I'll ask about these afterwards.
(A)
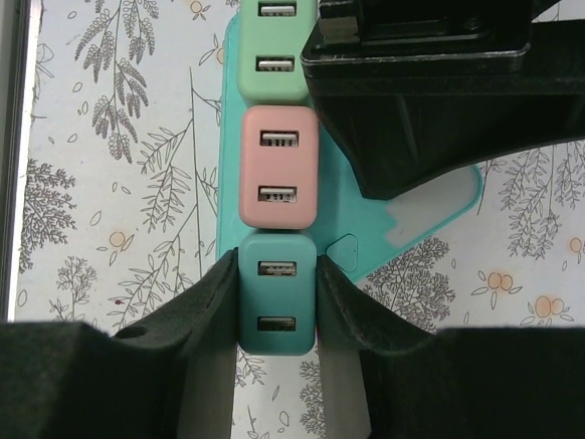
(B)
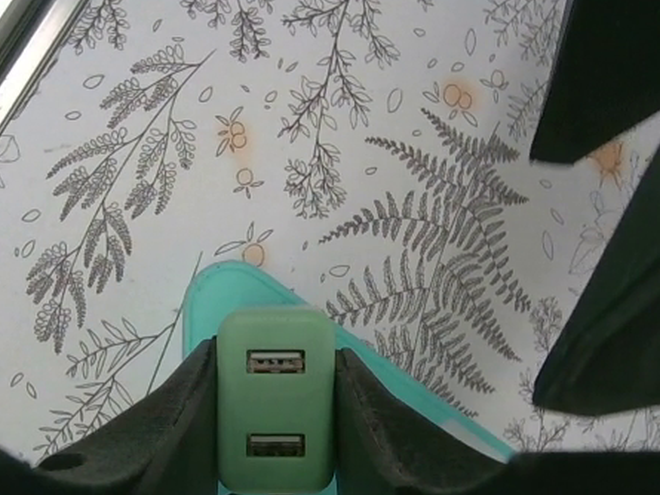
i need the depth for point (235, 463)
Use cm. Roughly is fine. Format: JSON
{"estimate_cm": 12}

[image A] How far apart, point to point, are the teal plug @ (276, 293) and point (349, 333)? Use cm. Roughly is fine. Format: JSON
{"estimate_cm": 5}

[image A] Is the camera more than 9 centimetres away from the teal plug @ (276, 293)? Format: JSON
{"estimate": true}

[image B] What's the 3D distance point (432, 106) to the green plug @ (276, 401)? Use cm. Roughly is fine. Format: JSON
{"estimate_cm": 16}

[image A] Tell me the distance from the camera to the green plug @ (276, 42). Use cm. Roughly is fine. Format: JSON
{"estimate_cm": 13}

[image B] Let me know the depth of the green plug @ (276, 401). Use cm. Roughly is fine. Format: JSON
{"estimate_cm": 12}

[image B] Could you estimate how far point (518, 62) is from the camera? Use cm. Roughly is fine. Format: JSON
{"estimate_cm": 26}

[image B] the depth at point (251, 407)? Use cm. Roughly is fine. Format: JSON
{"estimate_cm": 12}

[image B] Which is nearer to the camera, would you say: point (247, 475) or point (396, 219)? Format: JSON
{"estimate": "point (247, 475)"}

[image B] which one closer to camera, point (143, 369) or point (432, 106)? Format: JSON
{"estimate": "point (143, 369)"}

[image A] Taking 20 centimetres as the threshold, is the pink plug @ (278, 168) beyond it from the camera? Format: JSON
{"estimate": false}

